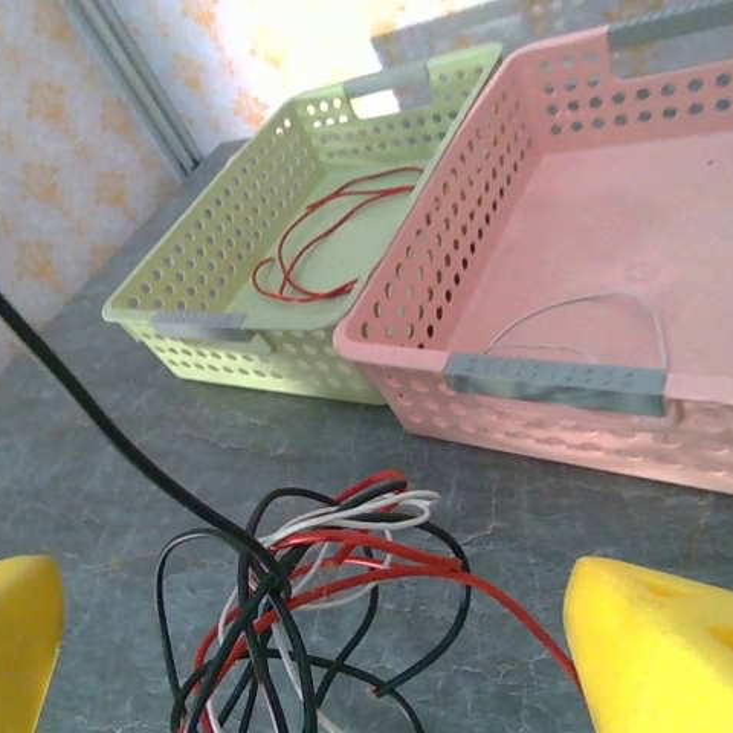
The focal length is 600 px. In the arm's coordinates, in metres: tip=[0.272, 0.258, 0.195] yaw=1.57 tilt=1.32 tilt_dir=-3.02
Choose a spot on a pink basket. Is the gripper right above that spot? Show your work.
Pink basket: at (460, 243)
Going straight down, the gripper lands: below the image
Gap right in the image ≈ 0.036 m
Gap up in the image ≈ 0.280 m
Image right, in the arm's axes = (cos(yaw), sin(yaw)) = (cos(1.57), sin(1.57)) = (0.001, 1.000)
Image up, in the arm's axes = (-sin(yaw), cos(yaw)) = (-1.000, 0.001)
Move = gap right × image right + gap up × image up = 0.036 × (0.001, 1.000) + 0.280 × (-1.000, 0.001) = (-0.280, 0.036) m
Target = tip + move = (0.272, 0.258) + (-0.280, 0.036) = (-0.008, 0.294) m
Length of the move = √((-0.280)² + 0.036²) = 0.282 m
Lined up (within 0.02 m)? 0.282 ≥ 0.02, so no
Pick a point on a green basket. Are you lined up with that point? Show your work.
Green basket: at (216, 260)
Going straight down, the gripper lands: below the image
Gap right in the image ≈ -0.149 m
Gap up in the image ≈ 0.374 m
Image right, in the arm's axes = (cos(yaw), sin(yaw)) = (cos(1.57), sin(1.57)) = (0.001, 1.000)
Image up, in the arm's axes = (-sin(yaw), cos(yaw)) = (-1.000, 0.001)
Move = gap right × image right + gap up × image up = -0.149 × (0.001, 1.000) + 0.374 × (-1.000, 0.001) = (-0.374, -0.149) m
Target = tip + move = (0.272, 0.258) + (-0.374, -0.149) = (-0.102, 0.109) m
Length of the move = √((-0.374)² + (-0.149)²) = 0.403 m
Lined up (within 0.02 m)? 0.403 ≥ 0.02, so no
